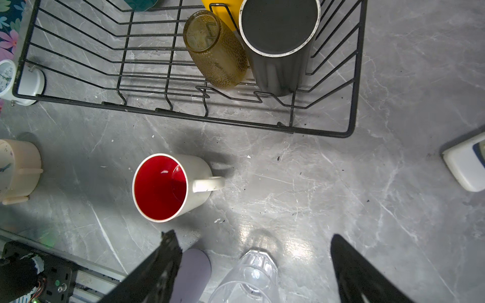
Report fingertip-to-white faceted ceramic mug at (174,181) range. Answer: approximately 0.244 m
